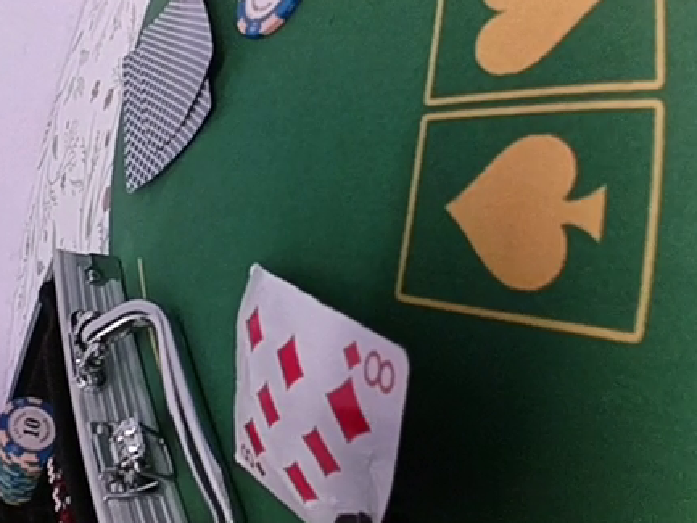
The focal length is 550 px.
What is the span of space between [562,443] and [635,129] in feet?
0.19

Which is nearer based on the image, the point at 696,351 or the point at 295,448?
the point at 696,351

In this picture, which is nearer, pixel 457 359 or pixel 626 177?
pixel 626 177

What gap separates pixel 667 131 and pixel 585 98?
0.02 meters

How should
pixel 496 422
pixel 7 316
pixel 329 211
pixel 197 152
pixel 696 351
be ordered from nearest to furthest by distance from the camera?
pixel 696 351, pixel 496 422, pixel 329 211, pixel 197 152, pixel 7 316

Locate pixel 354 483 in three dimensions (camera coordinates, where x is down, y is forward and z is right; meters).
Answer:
(0.042, 0.097, 0.001)

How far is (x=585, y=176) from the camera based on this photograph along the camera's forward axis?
9.2 cm

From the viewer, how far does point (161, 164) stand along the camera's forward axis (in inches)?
8.36

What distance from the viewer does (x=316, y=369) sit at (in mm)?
104

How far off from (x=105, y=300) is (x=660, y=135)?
213 mm

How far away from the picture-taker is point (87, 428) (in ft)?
0.56

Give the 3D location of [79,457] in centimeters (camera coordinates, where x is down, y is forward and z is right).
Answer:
(7.0, 17.3, -9.7)

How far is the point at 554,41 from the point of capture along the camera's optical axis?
99mm

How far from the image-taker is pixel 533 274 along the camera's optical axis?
98 millimetres

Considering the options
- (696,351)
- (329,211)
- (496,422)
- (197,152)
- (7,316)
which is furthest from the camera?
(7,316)

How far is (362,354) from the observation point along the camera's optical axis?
0.311ft

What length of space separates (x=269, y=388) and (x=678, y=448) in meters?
0.08

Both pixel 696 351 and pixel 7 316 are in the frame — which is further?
pixel 7 316

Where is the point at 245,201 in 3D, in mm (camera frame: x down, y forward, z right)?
(-19, 169, -32)

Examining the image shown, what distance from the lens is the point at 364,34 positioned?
0.14 meters

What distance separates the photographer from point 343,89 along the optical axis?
144 mm

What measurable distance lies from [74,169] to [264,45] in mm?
224

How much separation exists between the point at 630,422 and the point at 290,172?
110mm
